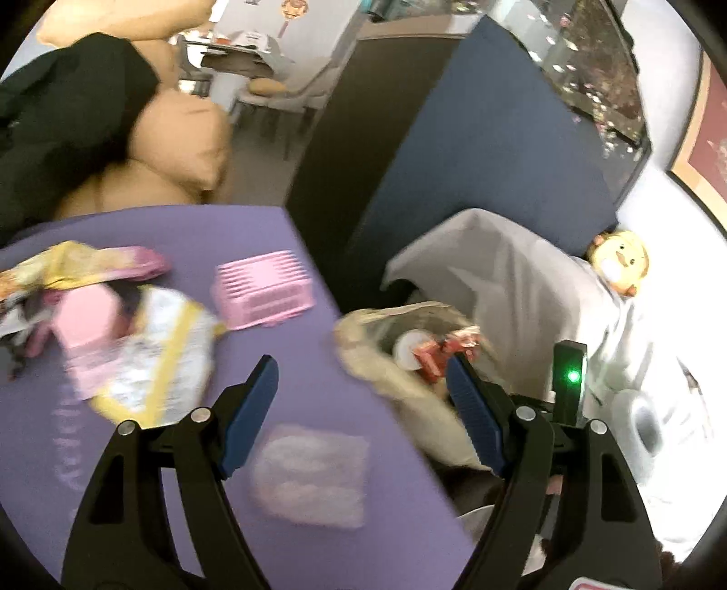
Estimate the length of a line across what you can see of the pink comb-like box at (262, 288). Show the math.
Physical size ≈ 6.4 cm
Opposite edges: (254, 256), (272, 326)
Apparent size = sqrt((272 - 254)^2 + (326 - 256)^2) = 72 px
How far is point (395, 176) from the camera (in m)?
0.356
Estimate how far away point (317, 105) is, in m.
2.146
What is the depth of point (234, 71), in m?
1.662
